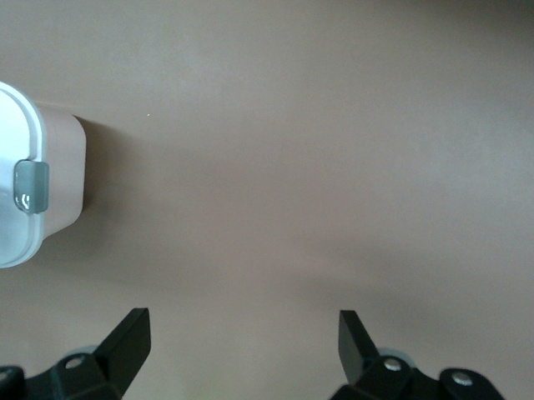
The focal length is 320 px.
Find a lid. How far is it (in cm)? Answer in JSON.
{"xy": [22, 135], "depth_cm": 38.2}
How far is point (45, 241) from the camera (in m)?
0.567
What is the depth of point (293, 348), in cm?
58.3
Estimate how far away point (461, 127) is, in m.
0.502
